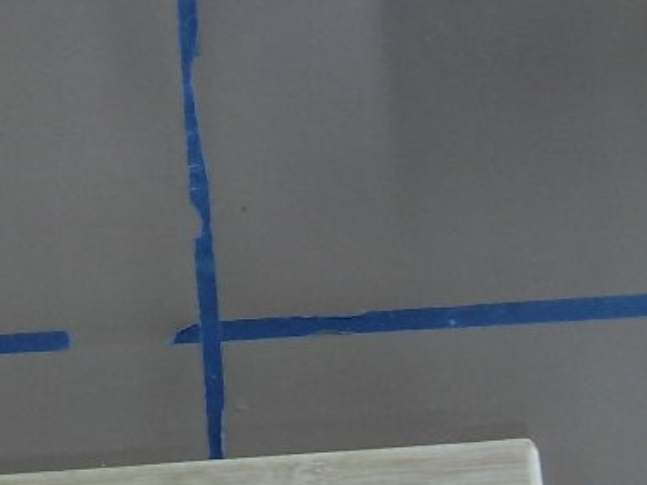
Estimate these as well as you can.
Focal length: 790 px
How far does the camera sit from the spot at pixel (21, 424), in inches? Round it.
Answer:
In camera coordinates, the spot at pixel (21, 424) has a depth of 15 in.
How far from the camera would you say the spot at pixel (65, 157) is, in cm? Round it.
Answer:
From the viewpoint of this photo, the spot at pixel (65, 157) is 39 cm away.
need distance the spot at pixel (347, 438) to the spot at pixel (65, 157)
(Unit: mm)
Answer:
The segment joining the spot at pixel (347, 438) and the spot at pixel (65, 157) has a length of 194 mm.
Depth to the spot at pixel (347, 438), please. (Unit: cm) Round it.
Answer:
In this image, the depth of the spot at pixel (347, 438) is roughly 37 cm.
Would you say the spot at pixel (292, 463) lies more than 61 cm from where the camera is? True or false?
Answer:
False
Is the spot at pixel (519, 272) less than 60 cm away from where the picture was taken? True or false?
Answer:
True
